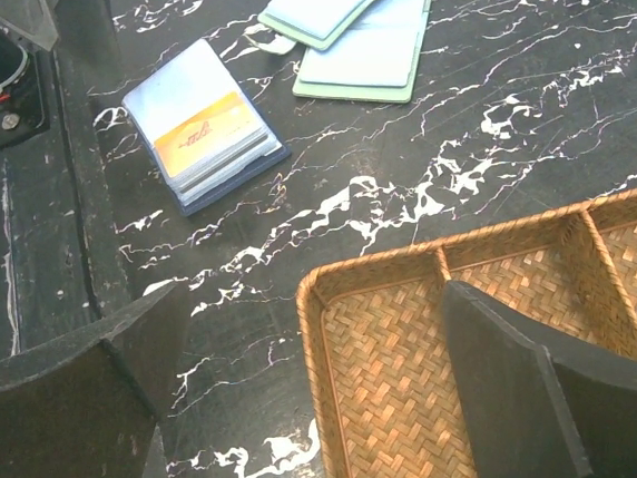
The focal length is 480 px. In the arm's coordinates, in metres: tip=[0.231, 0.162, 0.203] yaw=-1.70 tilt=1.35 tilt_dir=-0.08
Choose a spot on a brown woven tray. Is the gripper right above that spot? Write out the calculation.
Brown woven tray: at (627, 249)
Where the gripper would land: (365, 384)
Gap right in the picture ~ 0.176 m
Gap up in the picture ~ 0.076 m
Picture right, in the arm's axes = (cos(yaw), sin(yaw)) = (cos(-1.70), sin(-1.70)) = (-0.129, -0.992)
Picture up, in the arm's axes = (-sin(yaw), cos(yaw)) = (0.992, -0.129)
Move = gap right * picture right + gap up * picture up = 0.176 * (-0.129, -0.992) + 0.076 * (0.992, -0.129) = (0.053, -0.184) m
New position = tip + move = (0.231, 0.162) + (0.053, -0.184) = (0.284, -0.022) m
Distance to move = sqrt(0.053**2 + (-0.184)**2) = 0.191 m
Lined up (within 0.02 m)? 0.191 >= 0.02, so no
